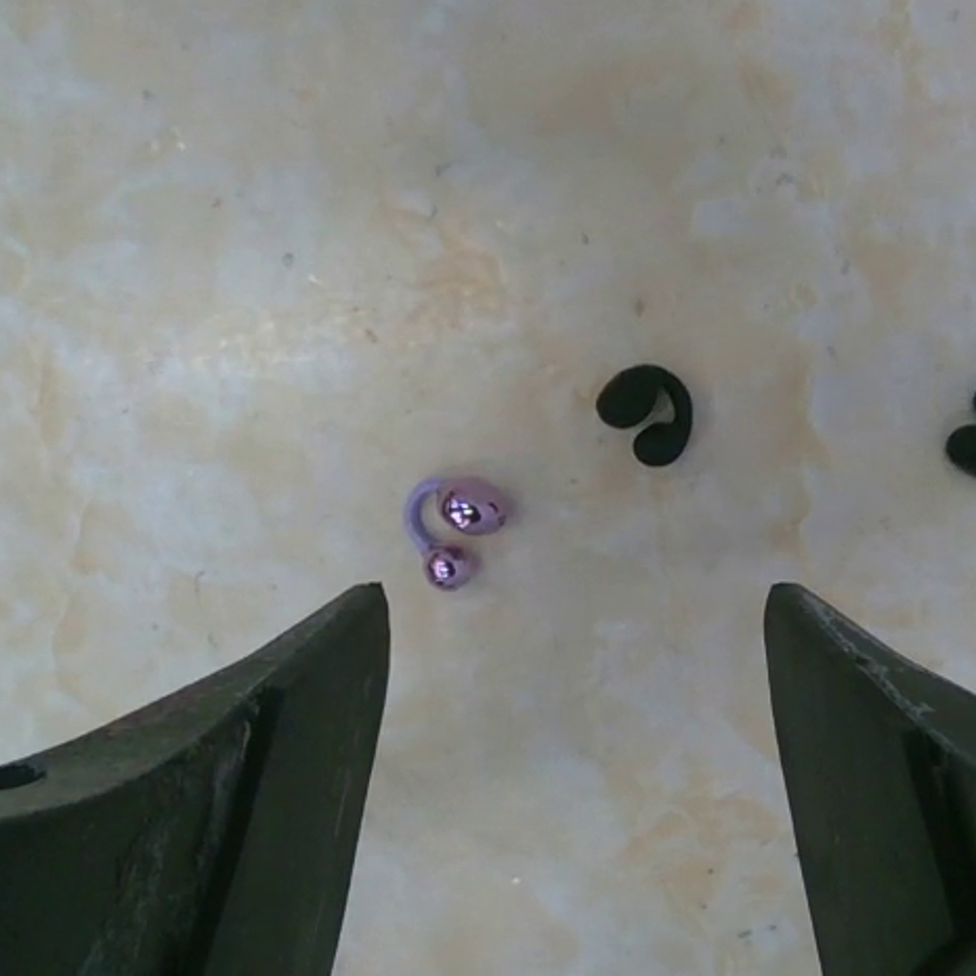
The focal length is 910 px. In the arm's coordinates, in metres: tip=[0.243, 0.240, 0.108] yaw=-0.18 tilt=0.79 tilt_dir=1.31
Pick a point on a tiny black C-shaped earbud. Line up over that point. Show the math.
Tiny black C-shaped earbud: pixel (628, 399)
Spot straight below the gripper: (556, 525)
Error right in the image ~ 0.018 m
Error up in the image ~ 0.033 m
Image right, in the arm's axes = (cos(yaw), sin(yaw)) = (cos(-0.18), sin(-0.18)) = (0.984, -0.179)
Image up, in the arm's axes = (-sin(yaw), cos(yaw)) = (0.179, 0.984)
Move = error right * image right + error up * image up = 0.018 * (0.984, -0.179) + 0.033 * (0.179, 0.984) = (0.024, 0.029) m
Goal = tip + move = (0.243, 0.240) + (0.024, 0.029) = (0.267, 0.269) m
Length of the move = sqrt(0.024**2 + 0.029**2) = 0.038 m
Lined up before the move (within 0.02 m)? 0.038 >= 0.02, so no
